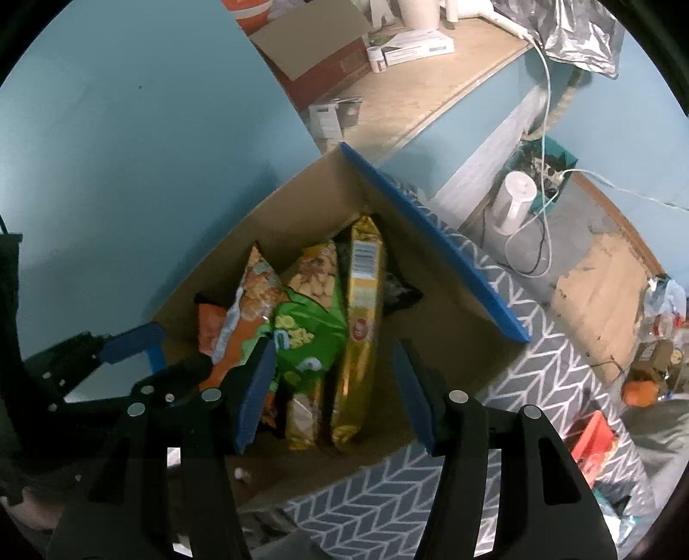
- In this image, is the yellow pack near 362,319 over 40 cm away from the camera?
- nope
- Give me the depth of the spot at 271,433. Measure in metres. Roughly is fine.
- Somewhere near 0.28 m.
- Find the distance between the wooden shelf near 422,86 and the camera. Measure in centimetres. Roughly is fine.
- It's about 31 cm away.
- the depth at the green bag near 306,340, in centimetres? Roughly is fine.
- 21 cm, roughly.
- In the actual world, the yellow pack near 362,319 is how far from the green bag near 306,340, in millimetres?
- Roughly 53 mm in a straight line.
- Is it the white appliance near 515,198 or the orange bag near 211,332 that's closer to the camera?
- I'd say the orange bag.
